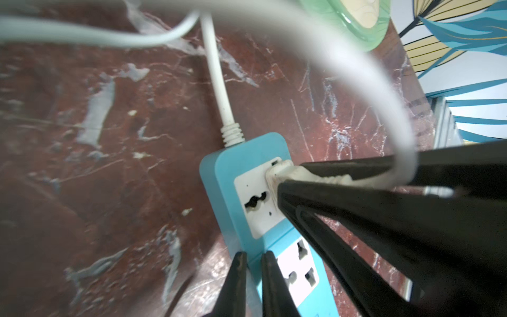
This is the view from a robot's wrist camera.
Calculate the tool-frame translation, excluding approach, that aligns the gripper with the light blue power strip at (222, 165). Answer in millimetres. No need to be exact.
left by 15 millimetres, up by 44 millimetres
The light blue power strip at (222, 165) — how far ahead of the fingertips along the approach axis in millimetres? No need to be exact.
16 millimetres
